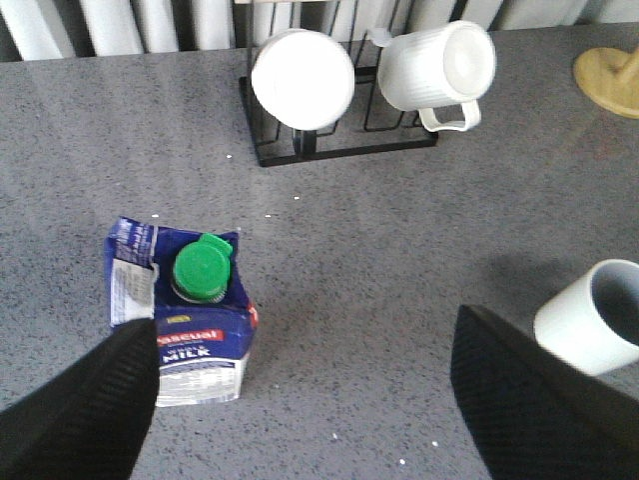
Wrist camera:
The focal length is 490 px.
Of the surface at (336,319) and the surface at (158,69), the one sitting further away is the surface at (158,69).
In this image, the depth of the surface at (137,54) is roughly 63 cm.
From the viewpoint, the surface at (485,296) is farther than the surface at (216,262) by approximately 23 cm.
